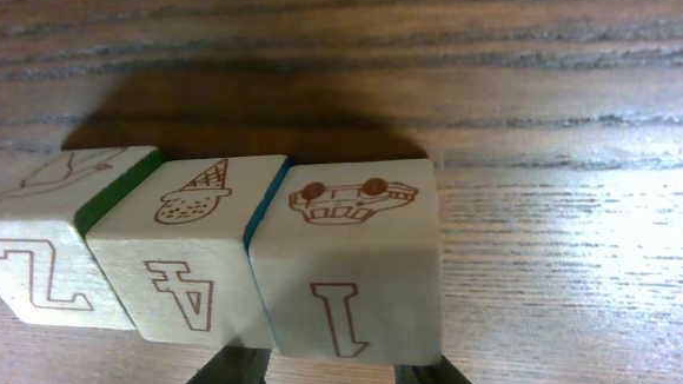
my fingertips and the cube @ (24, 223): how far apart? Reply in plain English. The Euclidean distance from the gripper fingertips to the cube @ (24, 223) is 68 millimetres.
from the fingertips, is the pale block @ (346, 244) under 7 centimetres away Yep.
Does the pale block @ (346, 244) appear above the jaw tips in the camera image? Yep.
